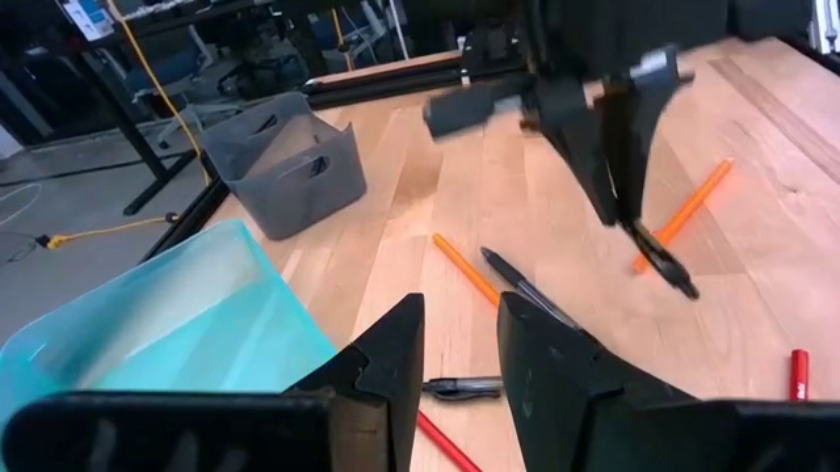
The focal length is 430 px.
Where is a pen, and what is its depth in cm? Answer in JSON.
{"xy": [503, 268], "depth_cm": 33.7}
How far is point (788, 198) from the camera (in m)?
0.330
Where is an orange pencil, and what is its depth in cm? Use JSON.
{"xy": [672, 228], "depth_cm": 33.0}
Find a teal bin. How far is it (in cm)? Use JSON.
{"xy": [197, 325], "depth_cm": 38.1}
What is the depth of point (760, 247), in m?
0.302
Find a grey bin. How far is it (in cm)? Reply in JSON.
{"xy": [278, 165], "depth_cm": 40.6}
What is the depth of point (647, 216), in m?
0.352
